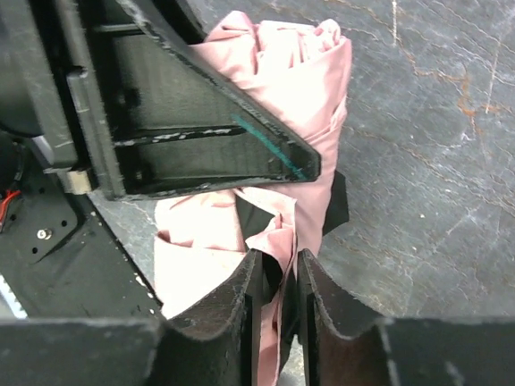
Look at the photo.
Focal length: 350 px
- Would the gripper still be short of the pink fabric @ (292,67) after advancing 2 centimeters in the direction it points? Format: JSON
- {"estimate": true}
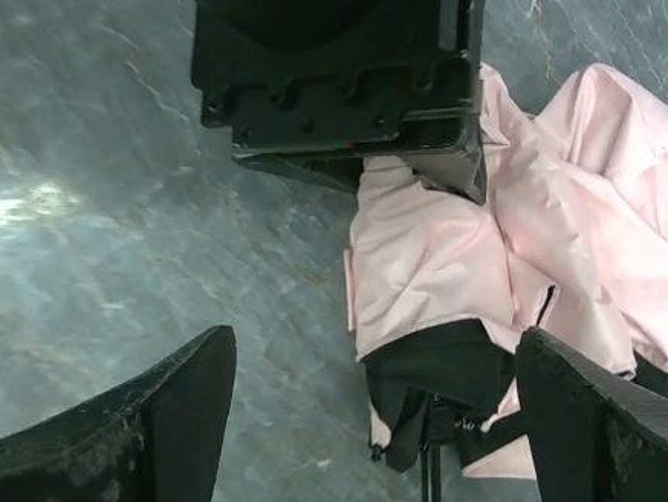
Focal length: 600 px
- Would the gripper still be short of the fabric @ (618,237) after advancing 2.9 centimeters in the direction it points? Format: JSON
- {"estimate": true}
